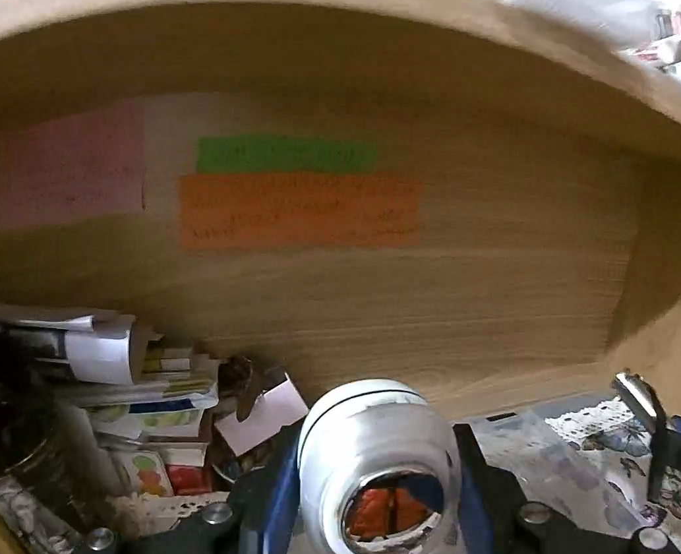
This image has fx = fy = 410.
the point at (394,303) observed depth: 38.3 cm
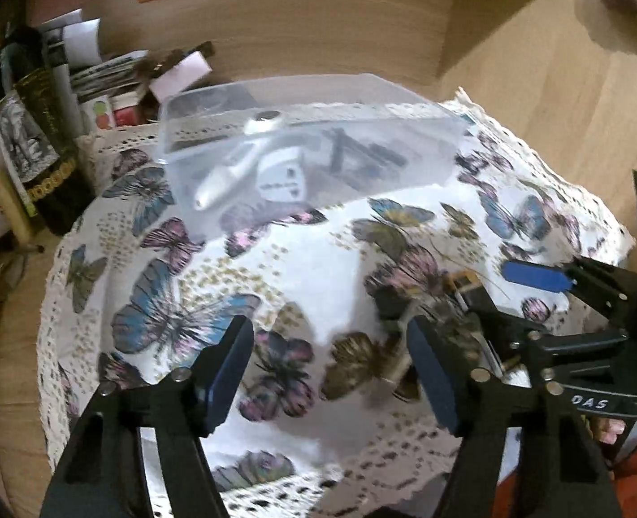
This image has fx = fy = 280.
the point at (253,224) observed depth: 20.0 cm
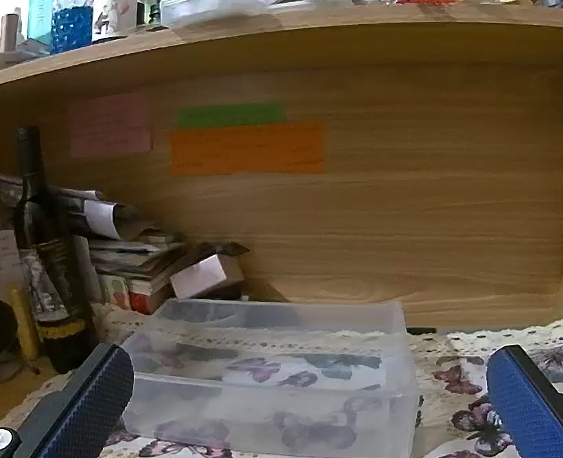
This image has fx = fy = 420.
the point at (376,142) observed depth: 49.8 cm
